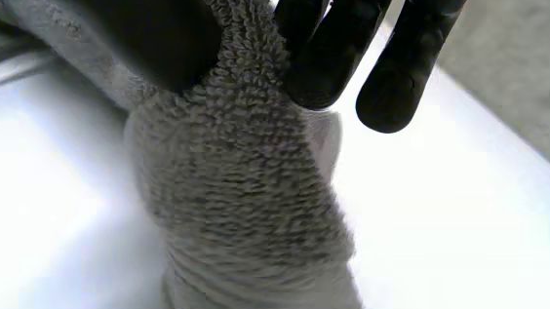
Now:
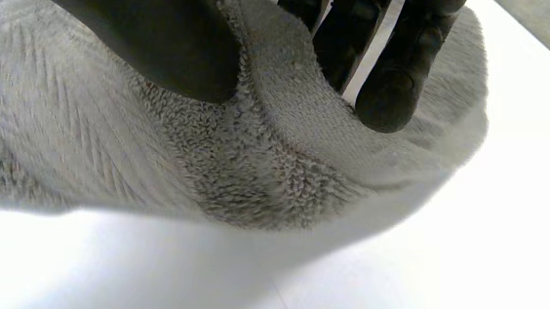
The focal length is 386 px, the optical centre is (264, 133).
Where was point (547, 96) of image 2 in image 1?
[478, 140]
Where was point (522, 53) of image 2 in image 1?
[456, 105]
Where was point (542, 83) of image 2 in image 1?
[474, 129]
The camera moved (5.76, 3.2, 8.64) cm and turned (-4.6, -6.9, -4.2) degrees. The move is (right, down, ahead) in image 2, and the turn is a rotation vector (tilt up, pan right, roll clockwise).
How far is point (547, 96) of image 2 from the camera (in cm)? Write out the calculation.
Same point in image 1: (478, 140)
Lens distortion: small
Without the rotation = (478, 140) rotated by (4.6, 6.9, 4.2) degrees = (543, 127)
Disparity in y = 127 - 96 = 31 px
Pixels from centre = 127 - 133 = -6 px
Depth = (focal length * move down - pixels from centre * move ahead) / disparity = (386 * 3.2 - (-6) * 8.64) / 31 = (1235.2 - (-51.84)) / 31 = 1287.04 / 31 = 41.5 cm
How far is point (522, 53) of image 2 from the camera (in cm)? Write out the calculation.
Same point in image 1: (456, 105)
Lens distortion: small
Without the rotation = (456, 105) rotated by (4.6, 6.9, 4.2) degrees = (523, 88)
Disparity in y = 88 - 53 = 35 px
Pixels from centre = 88 - 133 = -45 px
Depth = (focal length * move down - pixels from centre * move ahead) / disparity = (386 * 3.2 - (-45) * 8.64) / 35 = (1235.2 - (-388.8)) / 35 = 1624 / 35 = 46.4 cm
